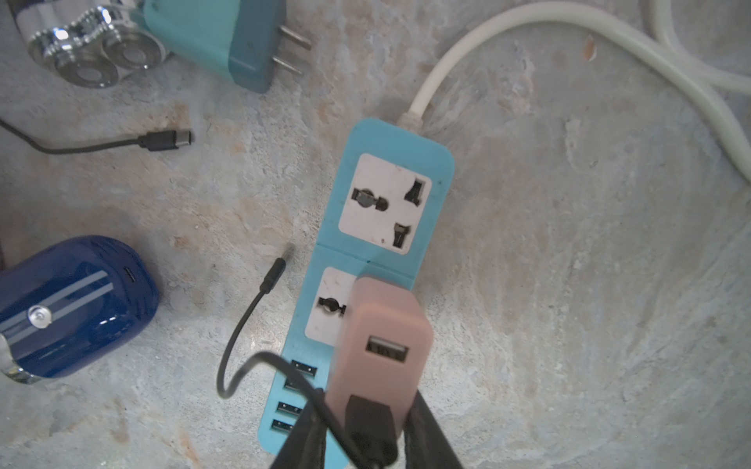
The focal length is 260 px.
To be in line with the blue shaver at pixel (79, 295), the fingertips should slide 13.6 cm left.
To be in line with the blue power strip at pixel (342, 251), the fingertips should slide 1.1 cm left.
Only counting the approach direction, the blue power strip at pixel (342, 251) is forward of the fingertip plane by 4.5 cm.
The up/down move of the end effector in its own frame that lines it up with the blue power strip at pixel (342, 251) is 3.3 cm up.
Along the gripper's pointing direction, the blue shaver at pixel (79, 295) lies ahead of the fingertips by 3.9 cm.
